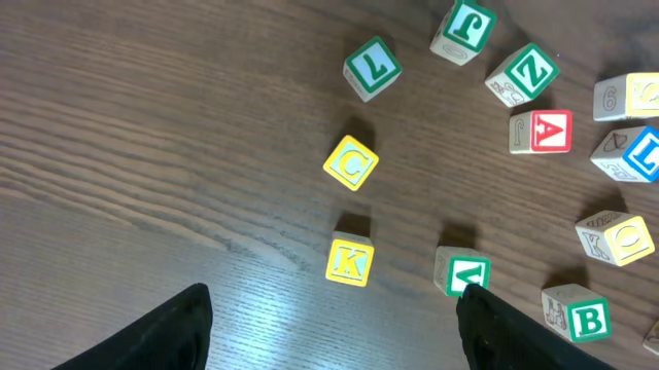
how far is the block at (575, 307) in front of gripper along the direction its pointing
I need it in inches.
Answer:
4 in more.
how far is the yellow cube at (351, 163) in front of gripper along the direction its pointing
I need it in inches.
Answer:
6 in more.
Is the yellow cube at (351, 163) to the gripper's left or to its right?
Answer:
Right, that's it.
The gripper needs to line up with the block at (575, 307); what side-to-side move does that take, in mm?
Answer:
It's 179 mm right.
